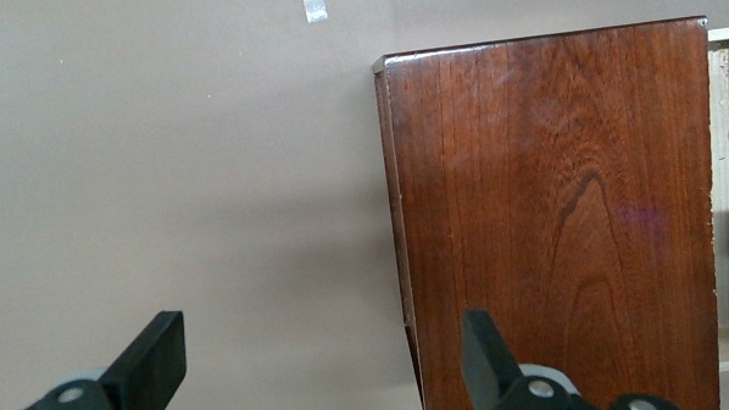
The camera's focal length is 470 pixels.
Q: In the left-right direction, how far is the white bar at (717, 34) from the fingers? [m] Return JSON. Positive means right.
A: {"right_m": 0.322}
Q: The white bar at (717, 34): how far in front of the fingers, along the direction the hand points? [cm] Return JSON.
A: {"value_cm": 25.1}
